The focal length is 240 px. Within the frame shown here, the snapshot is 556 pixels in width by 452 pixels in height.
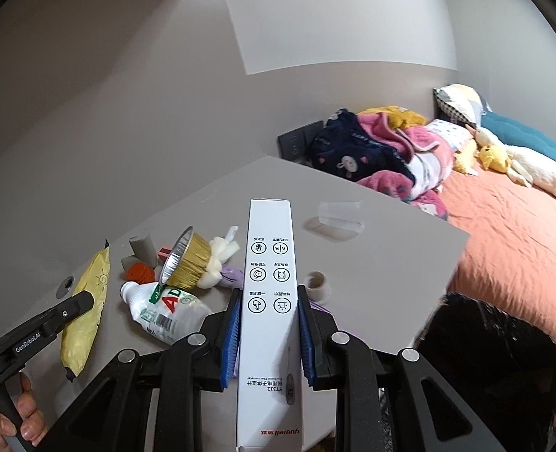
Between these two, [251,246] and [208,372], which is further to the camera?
[251,246]

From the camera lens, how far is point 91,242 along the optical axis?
0.386m

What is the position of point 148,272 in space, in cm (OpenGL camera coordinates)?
(-18.3, -6.5, -29.1)

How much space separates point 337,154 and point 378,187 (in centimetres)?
16.1

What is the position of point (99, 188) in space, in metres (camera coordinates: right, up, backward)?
(-0.352, 0.080, -0.362)

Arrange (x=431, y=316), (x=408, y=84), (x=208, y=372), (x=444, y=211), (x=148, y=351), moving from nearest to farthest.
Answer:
(x=208, y=372) < (x=431, y=316) < (x=148, y=351) < (x=444, y=211) < (x=408, y=84)

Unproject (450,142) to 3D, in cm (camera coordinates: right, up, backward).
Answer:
(87.5, 43.3, -89.9)

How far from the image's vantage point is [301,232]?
1.086 feet

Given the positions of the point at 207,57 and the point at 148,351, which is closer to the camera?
the point at 148,351

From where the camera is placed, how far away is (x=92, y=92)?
0.274 meters

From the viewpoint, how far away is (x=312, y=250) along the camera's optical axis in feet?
0.983

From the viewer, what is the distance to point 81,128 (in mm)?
290

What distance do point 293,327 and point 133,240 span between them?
0.294 m

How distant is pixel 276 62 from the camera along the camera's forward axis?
0.484 m

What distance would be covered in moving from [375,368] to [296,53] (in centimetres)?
67.2

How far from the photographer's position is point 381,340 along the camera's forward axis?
188 mm

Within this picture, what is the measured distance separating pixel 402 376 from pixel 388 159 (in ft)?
1.717

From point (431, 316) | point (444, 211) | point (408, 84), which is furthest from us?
point (408, 84)

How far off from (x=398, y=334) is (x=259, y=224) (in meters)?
0.172

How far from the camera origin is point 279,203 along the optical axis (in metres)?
0.147

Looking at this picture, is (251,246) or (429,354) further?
(429,354)

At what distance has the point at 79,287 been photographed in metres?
0.162

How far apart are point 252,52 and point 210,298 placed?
1.724 feet
